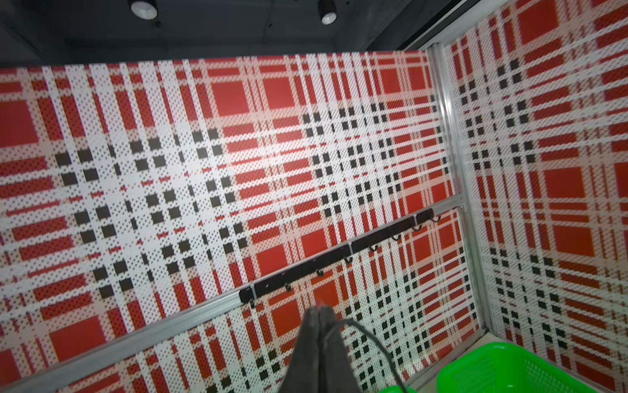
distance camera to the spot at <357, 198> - 63.3 centimeters
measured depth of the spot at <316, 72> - 58.4 centimeters
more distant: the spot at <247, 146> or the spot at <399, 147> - the spot at <399, 147>
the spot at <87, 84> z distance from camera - 40.6 centimeters
